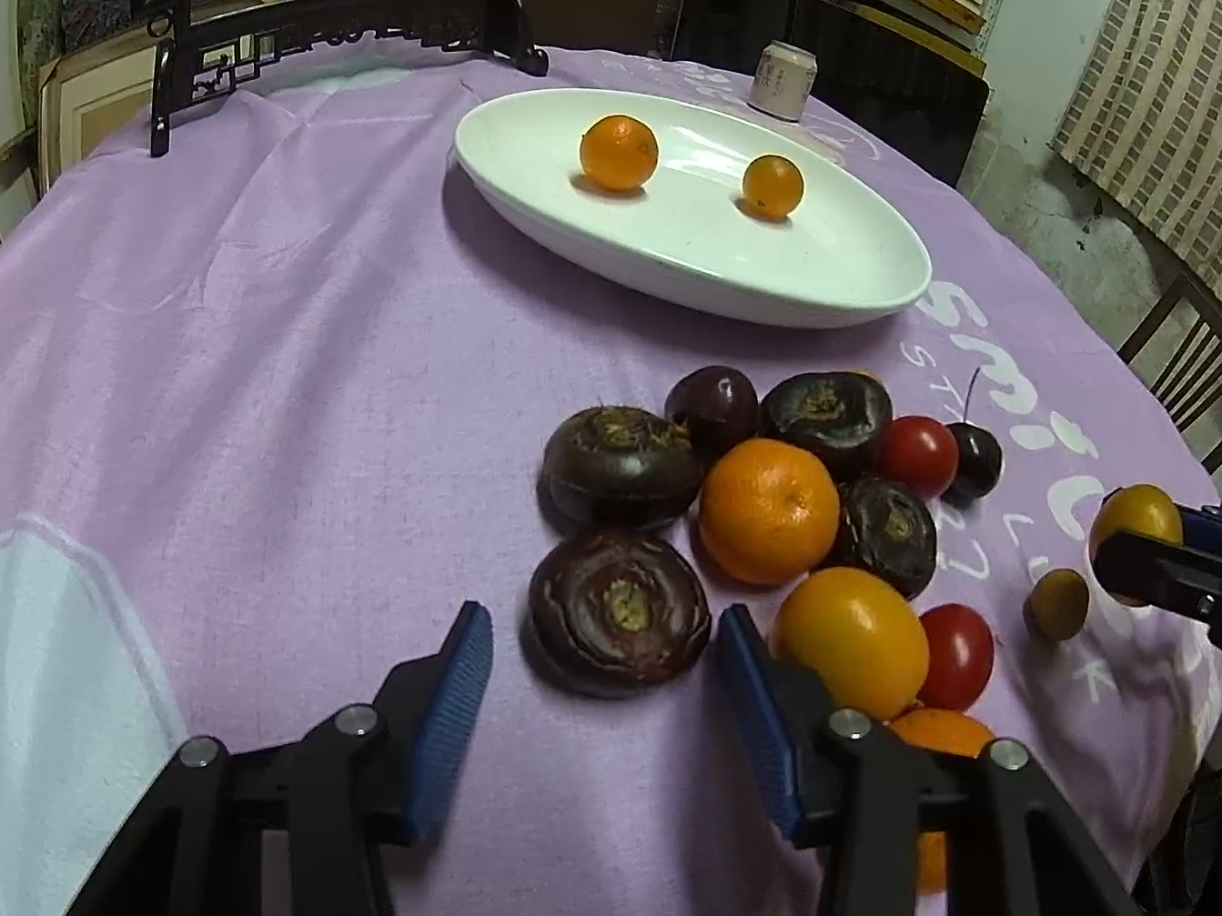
A grasp on the dark round fruit at pixel (616,604) requires a jaw opening of about 1.5 in.
The camera sees the white plate at pixel (843,259) at a depth of 10.8 in.
